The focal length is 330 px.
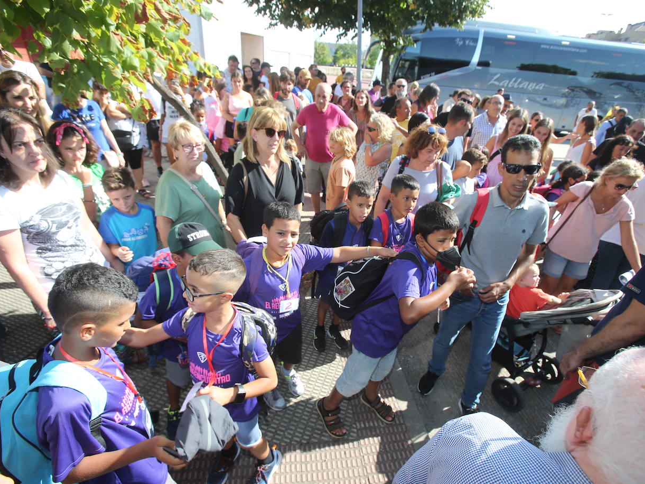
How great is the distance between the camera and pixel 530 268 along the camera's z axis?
111 inches

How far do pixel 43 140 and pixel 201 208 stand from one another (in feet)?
3.52

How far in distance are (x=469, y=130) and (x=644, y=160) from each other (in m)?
2.79

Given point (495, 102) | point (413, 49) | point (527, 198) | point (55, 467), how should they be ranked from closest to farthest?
point (55, 467)
point (527, 198)
point (495, 102)
point (413, 49)

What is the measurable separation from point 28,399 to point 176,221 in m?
1.69

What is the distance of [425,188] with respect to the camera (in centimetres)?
326

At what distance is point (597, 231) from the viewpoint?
3.17 m

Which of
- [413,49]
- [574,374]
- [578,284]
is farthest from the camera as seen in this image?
[413,49]

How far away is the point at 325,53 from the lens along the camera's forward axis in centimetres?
6652

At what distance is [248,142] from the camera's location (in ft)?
9.49

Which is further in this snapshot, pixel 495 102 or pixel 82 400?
pixel 495 102

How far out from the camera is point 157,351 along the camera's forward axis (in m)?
2.47

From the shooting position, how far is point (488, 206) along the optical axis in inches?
93.5

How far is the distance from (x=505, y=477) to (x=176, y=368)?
2.08 meters

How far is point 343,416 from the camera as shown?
2642 mm

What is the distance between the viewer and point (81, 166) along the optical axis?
10.3 feet

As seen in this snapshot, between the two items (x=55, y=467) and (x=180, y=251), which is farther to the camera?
(x=180, y=251)

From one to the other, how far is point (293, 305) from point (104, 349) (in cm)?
118

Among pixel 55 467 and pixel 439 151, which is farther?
pixel 439 151

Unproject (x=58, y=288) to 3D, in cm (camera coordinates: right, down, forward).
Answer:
(-112, 20, 145)

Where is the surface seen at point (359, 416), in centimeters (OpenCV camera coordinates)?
(30, 139, 265)

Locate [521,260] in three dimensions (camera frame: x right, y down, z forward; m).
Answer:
(1.54, 0.14, 2.51)

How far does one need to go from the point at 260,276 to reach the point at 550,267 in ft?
10.4
